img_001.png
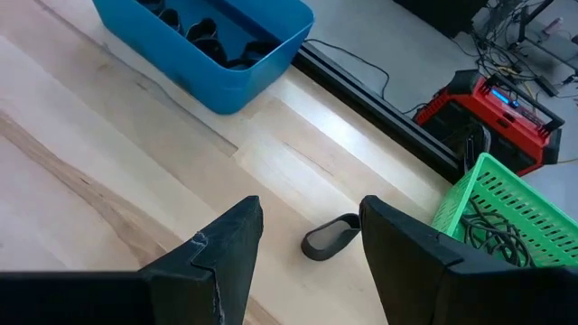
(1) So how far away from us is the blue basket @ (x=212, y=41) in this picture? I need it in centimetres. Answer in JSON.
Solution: {"answer_cm": 27.0}
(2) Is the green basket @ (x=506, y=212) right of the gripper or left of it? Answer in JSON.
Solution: {"answer": "right"}
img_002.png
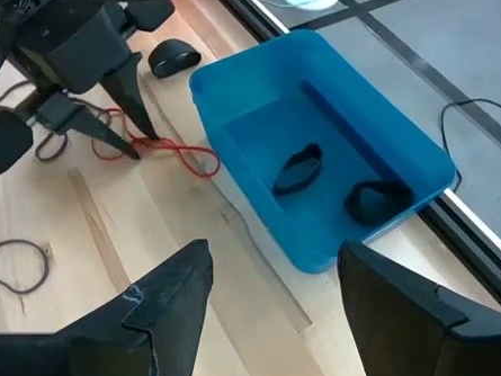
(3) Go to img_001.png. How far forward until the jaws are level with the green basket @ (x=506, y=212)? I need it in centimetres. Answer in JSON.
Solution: {"answer_cm": 14.8}
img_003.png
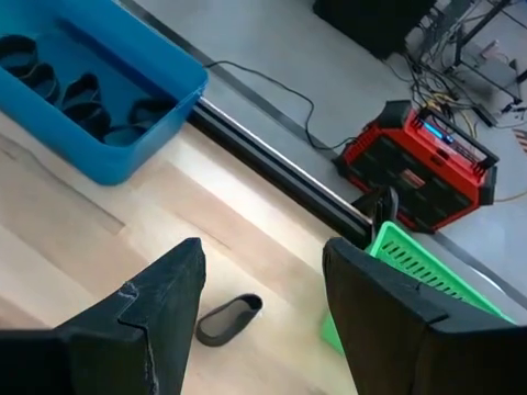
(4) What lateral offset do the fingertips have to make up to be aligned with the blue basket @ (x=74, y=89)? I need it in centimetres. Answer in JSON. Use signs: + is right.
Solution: {"right_cm": -15.2}
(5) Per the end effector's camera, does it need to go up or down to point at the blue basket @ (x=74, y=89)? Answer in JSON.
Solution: {"answer": "up"}
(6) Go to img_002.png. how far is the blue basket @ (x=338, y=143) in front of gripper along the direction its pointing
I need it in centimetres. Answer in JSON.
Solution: {"answer_cm": 23.7}
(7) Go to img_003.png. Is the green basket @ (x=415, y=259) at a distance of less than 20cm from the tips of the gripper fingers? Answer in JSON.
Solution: {"answer": false}
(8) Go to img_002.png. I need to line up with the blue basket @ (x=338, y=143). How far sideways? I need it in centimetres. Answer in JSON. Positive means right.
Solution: {"right_cm": 7.4}
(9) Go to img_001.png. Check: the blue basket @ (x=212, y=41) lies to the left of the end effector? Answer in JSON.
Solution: {"answer": true}
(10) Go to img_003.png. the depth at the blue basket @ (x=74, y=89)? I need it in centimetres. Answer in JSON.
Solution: {"answer_cm": 31.2}
